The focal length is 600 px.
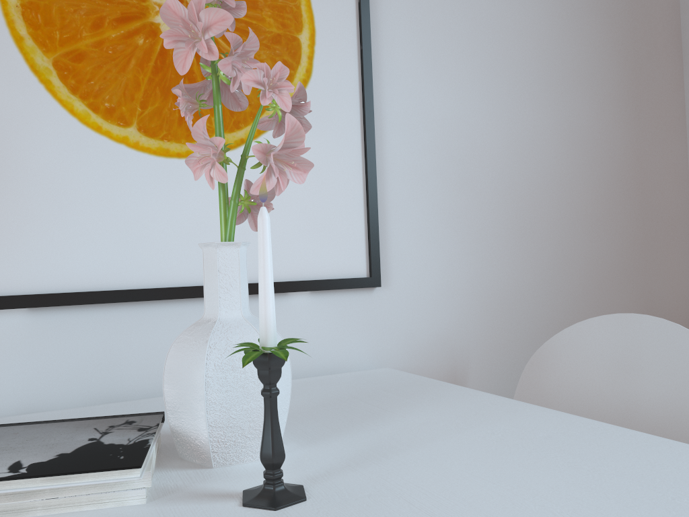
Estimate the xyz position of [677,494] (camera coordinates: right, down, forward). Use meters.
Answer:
(0.30, 0.21, 0.51)

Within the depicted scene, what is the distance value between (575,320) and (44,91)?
127 cm

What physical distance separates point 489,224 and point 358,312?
0.39m

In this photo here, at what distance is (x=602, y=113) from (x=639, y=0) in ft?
1.20

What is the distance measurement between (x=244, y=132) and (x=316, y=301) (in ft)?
1.15

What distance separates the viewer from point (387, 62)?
4.15ft

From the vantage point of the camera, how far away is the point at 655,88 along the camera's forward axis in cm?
165

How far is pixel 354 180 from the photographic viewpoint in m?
1.21

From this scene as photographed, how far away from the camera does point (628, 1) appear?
1.61m

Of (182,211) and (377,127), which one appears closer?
(182,211)

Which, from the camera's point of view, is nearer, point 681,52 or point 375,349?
point 375,349

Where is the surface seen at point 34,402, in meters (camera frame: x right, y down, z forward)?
(-0.46, 0.24, 0.95)

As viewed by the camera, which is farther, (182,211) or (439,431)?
(182,211)

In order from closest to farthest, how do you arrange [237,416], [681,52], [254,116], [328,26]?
[237,416]
[254,116]
[328,26]
[681,52]

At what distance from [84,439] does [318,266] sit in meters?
0.62

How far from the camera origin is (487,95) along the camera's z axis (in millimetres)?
1381

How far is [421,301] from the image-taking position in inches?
50.3

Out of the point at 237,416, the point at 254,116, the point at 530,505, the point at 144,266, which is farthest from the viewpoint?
the point at 254,116

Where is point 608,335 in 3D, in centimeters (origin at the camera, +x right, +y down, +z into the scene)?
(53, 16, 112)

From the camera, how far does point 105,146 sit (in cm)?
100

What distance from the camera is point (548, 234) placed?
1450 millimetres

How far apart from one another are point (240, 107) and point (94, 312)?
458mm

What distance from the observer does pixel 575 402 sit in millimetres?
1138
